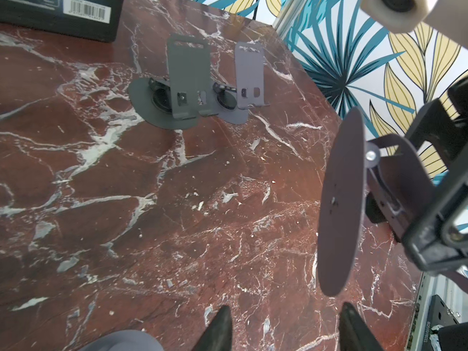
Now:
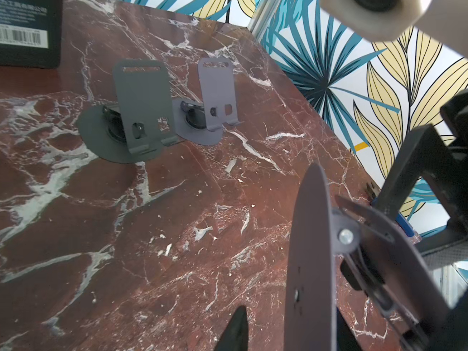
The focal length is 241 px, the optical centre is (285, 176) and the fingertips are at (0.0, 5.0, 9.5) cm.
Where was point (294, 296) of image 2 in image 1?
[331, 201]
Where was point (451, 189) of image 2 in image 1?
[451, 149]
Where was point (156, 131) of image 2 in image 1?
[195, 102]
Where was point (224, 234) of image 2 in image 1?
[248, 201]
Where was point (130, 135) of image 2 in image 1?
[175, 102]
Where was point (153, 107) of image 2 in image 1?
[195, 80]
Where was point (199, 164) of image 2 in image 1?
[227, 139]
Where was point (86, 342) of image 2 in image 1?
[134, 267]
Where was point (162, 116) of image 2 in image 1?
[201, 90]
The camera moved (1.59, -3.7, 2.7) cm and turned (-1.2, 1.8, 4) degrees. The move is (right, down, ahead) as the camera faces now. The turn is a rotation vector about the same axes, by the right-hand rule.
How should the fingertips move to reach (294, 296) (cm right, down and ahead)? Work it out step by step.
Same point in image 1: (331, 201)
Lens distortion: small
Corrected for the turn = (331, 201) rotated by (1.2, -1.8, -4) degrees = (325, 193)
Disparity in y = 193 - 296 = -103 px
Pixels from centre = 193 - 176 = 17 px
Depth = (focal length * move down - pixels from centre * move ahead) / disparity = (241 * (-3.7) - 17 * 2.7) / (-103) = (-891.7 - 45.9) / (-103) = -937.6 / (-103) = 9.1 cm
Right of the camera ~ 0.3 cm
Down from the camera ~ 4.2 cm
From the fingertips = (right, down, depth) - fingertips = (0.3, 4.2, 9.1) - (0.0, 5.0, 9.5) = (0.3, -0.8, -0.4) cm
Would the fingertips close on that exact spot? yes
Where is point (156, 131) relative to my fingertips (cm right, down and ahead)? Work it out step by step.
Same point in image 1: (195, 102)
Lens distortion: small, but non-square pixels can throw off triangulation
Depth by eye ~ 26.5 cm
Right of the camera ~ -14.2 cm
Down from the camera ~ -4.6 cm
From the fingertips = (right, down, depth) - fingertips = (-14.2, -4.6, 26.5) - (0.0, 5.0, 9.5) = (-14.2, -9.6, 17.0) cm
Would the fingertips close on that exact spot? no
